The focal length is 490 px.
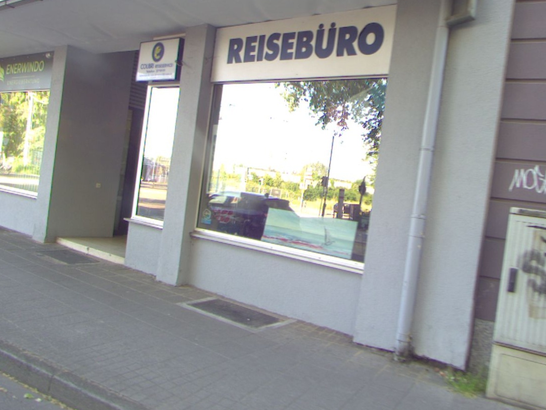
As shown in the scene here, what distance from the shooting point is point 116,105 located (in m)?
9.07

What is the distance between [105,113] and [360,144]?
492cm

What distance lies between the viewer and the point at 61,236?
8.57 metres

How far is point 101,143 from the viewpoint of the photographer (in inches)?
352

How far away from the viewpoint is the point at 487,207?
3.86 metres

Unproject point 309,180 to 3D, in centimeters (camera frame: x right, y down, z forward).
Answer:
(71, -46, 958)

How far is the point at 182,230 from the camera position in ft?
20.3

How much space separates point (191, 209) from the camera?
6.23 metres

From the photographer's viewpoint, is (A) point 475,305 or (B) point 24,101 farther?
(B) point 24,101

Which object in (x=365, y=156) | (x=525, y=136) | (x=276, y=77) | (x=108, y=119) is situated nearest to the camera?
(x=525, y=136)

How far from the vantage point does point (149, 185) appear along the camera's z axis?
705 centimetres

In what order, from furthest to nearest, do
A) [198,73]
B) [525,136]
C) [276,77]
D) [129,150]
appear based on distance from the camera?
[129,150] → [198,73] → [276,77] → [525,136]

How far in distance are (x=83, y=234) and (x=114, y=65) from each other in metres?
2.90

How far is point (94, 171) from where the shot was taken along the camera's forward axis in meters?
8.91

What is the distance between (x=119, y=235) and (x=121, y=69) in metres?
2.96

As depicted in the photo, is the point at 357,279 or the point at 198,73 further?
the point at 198,73

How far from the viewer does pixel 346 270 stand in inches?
189

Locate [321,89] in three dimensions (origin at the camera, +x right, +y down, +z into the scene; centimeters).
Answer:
(63, -143, 634)

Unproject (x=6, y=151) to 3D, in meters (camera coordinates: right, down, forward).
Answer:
(-5.78, -1.11, 11.16)

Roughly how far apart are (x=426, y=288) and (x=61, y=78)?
22.6 feet

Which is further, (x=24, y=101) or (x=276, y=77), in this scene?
(x=24, y=101)

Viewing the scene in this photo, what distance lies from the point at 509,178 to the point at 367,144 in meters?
6.58

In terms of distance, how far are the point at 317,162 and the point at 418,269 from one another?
558 cm
